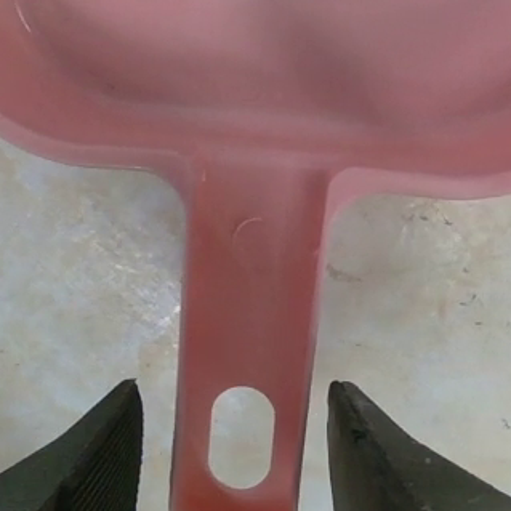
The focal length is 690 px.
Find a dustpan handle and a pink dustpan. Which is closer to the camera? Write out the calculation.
Dustpan handle: pixel (260, 213), depth ≈ 12.2 cm
Pink dustpan: pixel (306, 66), depth ≈ 14.6 cm
Compare the depths: 12.2 < 14.6
Closer: dustpan handle
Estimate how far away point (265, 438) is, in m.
0.185
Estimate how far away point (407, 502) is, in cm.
8.8
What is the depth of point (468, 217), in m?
0.155
